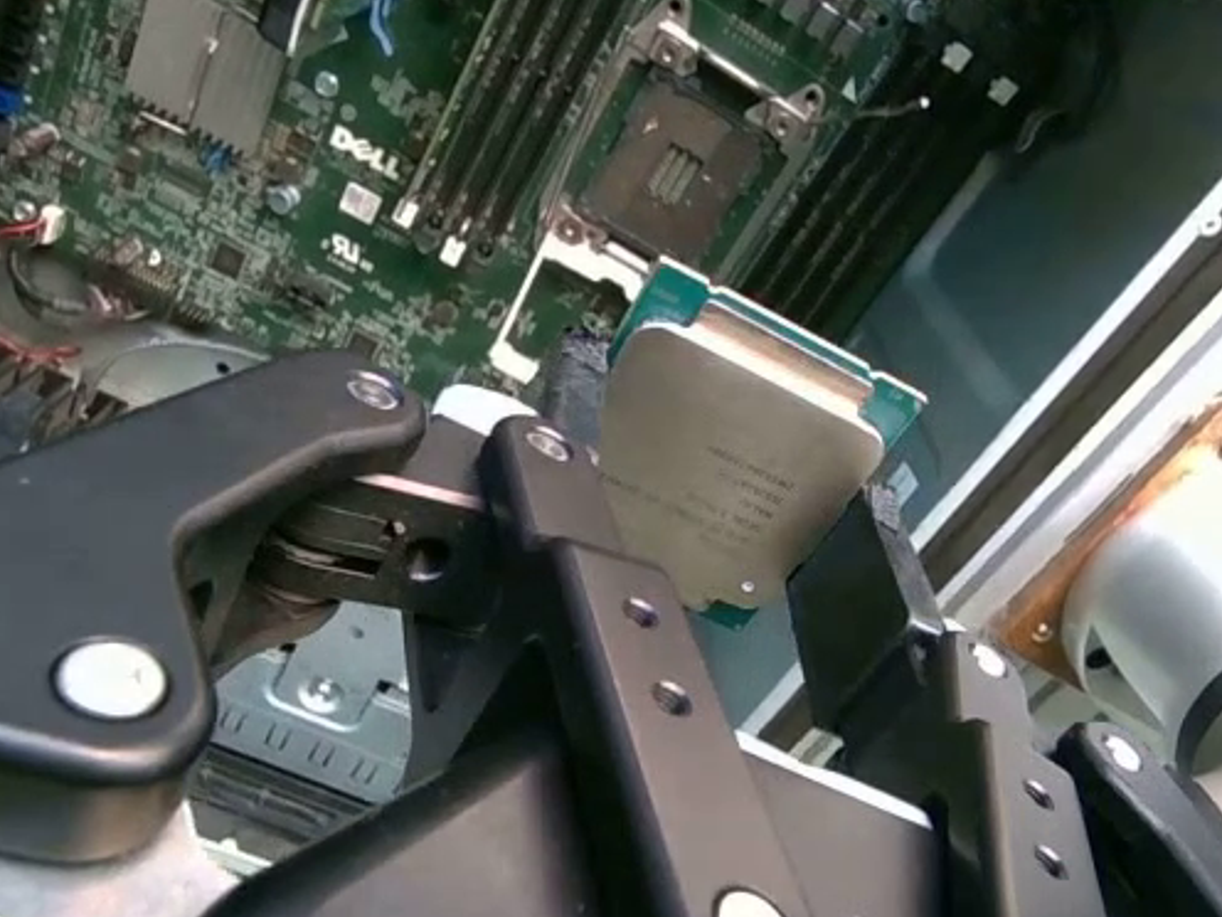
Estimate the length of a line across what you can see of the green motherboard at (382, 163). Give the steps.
True span: about 29.9 cm
Endpoints: (3, 163), (821, 163)
Span in the image = 821 - 3 = 818 px
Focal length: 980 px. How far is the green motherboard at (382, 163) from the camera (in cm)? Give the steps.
Distance = focal length * true span / span in the image = 980 * 29.9 / 818 = 35.8 cm
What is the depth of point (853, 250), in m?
0.368
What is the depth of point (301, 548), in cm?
9.9
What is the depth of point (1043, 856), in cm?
8.7
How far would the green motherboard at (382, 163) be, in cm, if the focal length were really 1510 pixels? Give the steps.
Distance = focal length * true span / span in the image = 1510 * 29.9 / 818 = 55.2 cm
